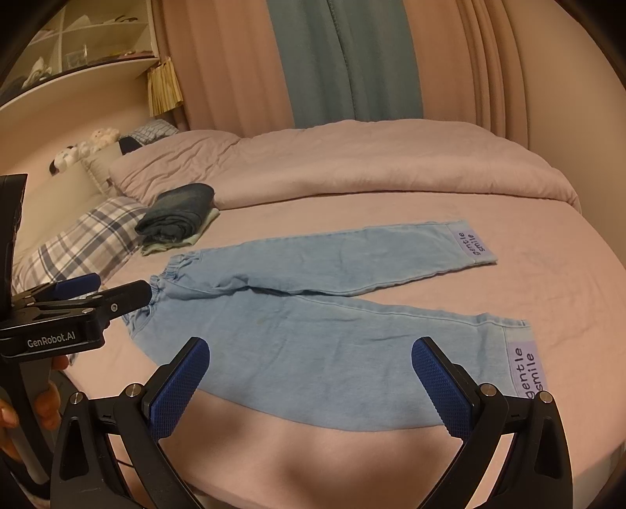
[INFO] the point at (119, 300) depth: 10.3 centimeters
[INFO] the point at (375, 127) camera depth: 91.3 centimeters
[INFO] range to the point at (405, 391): 20.3 centimeters
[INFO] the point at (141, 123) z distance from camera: 103.6 centimeters
